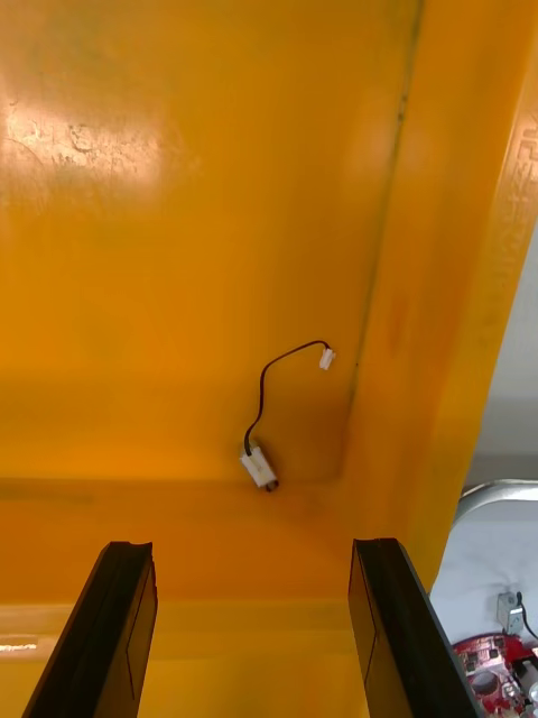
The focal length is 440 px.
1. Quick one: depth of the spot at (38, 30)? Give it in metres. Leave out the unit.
0.153
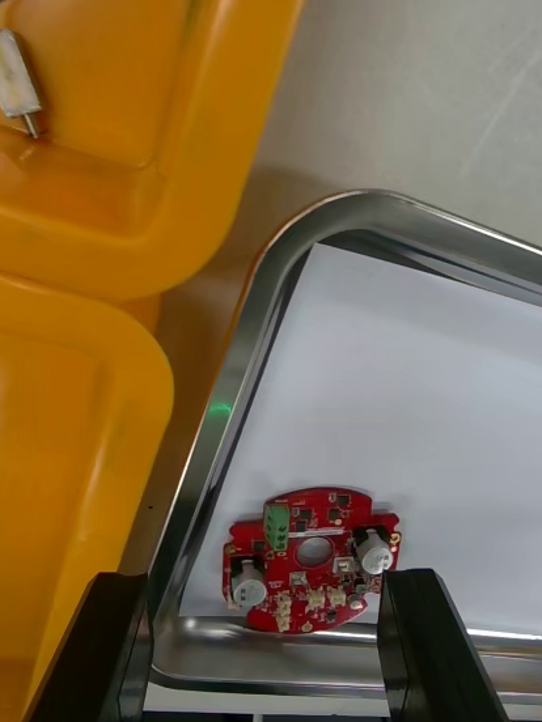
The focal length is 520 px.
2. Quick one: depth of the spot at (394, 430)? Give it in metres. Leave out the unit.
0.239
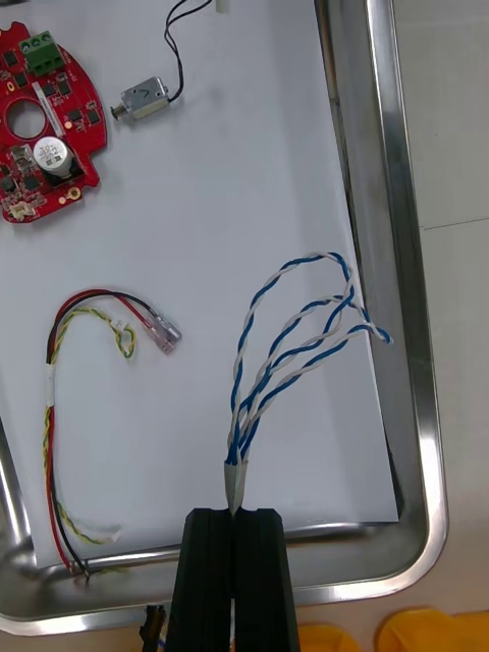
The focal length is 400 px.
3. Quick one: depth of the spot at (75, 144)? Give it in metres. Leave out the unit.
0.200
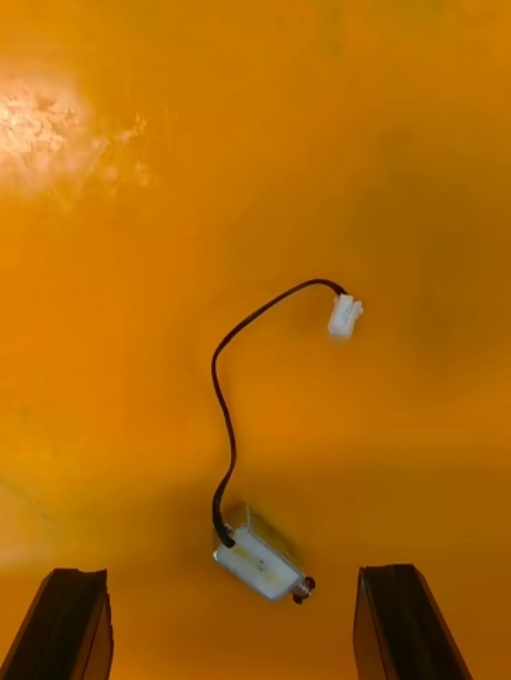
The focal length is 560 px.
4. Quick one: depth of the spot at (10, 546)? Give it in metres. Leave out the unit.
0.132
